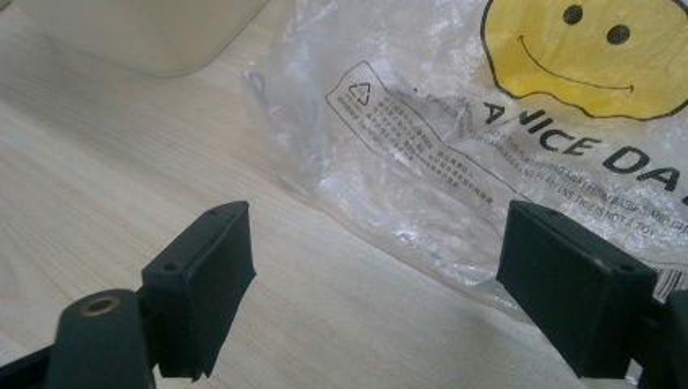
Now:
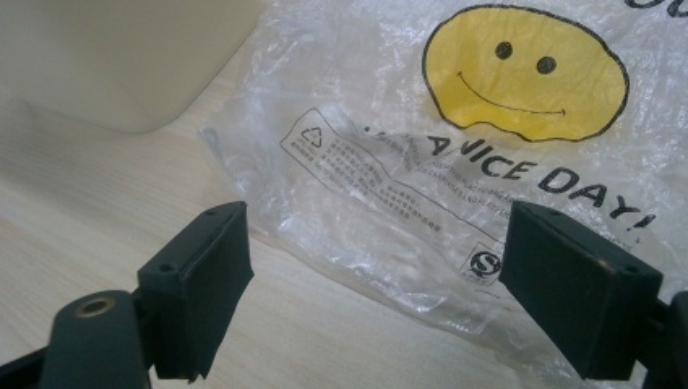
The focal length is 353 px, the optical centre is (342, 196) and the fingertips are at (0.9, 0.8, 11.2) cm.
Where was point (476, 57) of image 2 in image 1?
[540, 20]
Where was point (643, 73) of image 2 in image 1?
out of view
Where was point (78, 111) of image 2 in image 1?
[105, 49]
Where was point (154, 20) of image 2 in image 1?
out of view
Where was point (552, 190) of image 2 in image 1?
[618, 170]
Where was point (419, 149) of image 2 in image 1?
[473, 116]
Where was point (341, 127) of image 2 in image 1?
[393, 84]
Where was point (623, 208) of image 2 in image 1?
out of view
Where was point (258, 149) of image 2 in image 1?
[302, 102]
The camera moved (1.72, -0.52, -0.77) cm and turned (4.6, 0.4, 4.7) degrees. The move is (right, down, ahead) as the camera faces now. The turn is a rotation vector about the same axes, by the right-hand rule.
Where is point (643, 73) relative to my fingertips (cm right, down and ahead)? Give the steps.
Match in image 1: out of view, so can't triangulate
Estimated depth ≈ 15.5 cm
Right of the camera = (x - centre x) · depth / focal length = (643 - 342) · 15.5 / 353 = 13.2 cm
Down from the camera = (y - centre y) · depth / focal length = (73 - 196) · 15.5 / 353 = -5.4 cm
From the fingertips = (right, down, depth) - fingertips = (13.2, -5.4, 15.5) - (0.9, 0.8, 11.2) = (12.3, -6.2, 4.3) cm
Between the fingers? no
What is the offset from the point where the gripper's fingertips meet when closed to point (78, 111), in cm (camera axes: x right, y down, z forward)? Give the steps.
Match in image 1: (105, 49)
Lens distortion: small
With the camera's turn undone = (105, 49) rotated by (-4.6, -0.4, -4.7) degrees = (98, 100)
Disparity in x = 98 - 78 = 20 px
Pixels from centre = 98 - 342 = -244 px
Depth = (focal length · move right - pixels from centre · move ahead) / disparity = (353 · 1.72 - (-244) · (-0.77)) / 20 = (607.16 - 187.88) / 20 = 419.28 / 20 = 21.0 cm
Right of the camera ≈ -15.9 cm
Down from the camera ≈ -5.1 cm
From the fingertips = (right, down, depth) - fingertips = (-15.9, -5.1, 21.0) - (0.9, 0.8, 11.2) = (-16.8, -5.9, 9.8) cm
Between the fingers? no
